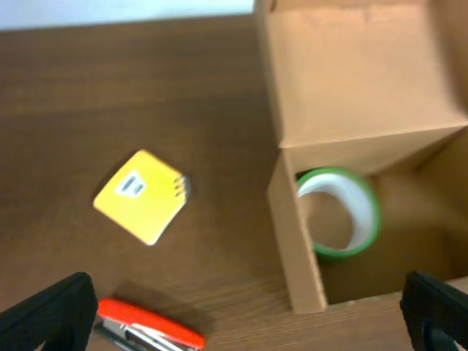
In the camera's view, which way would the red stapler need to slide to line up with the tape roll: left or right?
Right
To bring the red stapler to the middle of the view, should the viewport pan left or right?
Left
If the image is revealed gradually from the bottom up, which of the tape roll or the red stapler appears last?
The tape roll
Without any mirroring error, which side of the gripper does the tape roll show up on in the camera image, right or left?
Right
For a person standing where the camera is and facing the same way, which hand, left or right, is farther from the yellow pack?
Right
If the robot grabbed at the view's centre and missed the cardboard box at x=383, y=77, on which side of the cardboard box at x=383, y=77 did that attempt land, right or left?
Left
